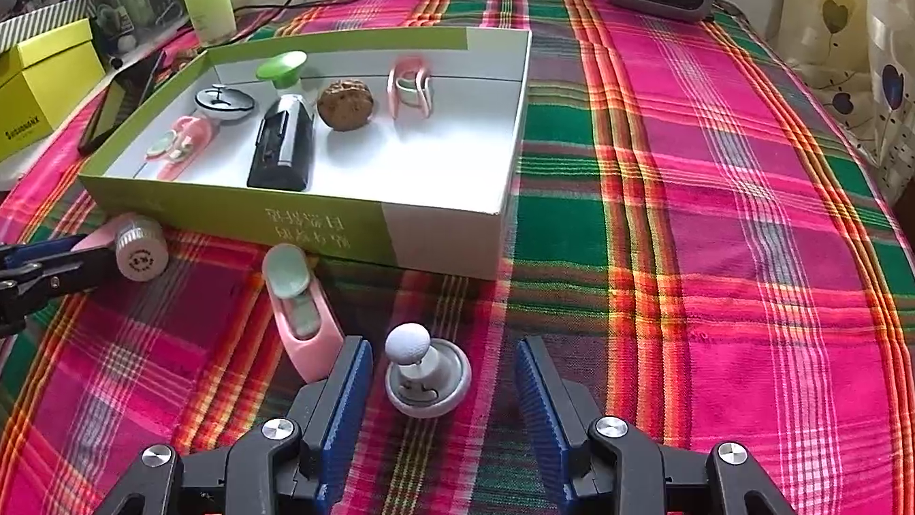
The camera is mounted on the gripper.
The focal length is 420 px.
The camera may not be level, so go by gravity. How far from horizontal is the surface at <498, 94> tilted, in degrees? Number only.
2

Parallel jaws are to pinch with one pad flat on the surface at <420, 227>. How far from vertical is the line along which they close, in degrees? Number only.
90

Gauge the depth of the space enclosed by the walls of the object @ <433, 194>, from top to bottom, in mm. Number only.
34

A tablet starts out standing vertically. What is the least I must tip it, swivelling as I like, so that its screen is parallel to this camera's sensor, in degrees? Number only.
52

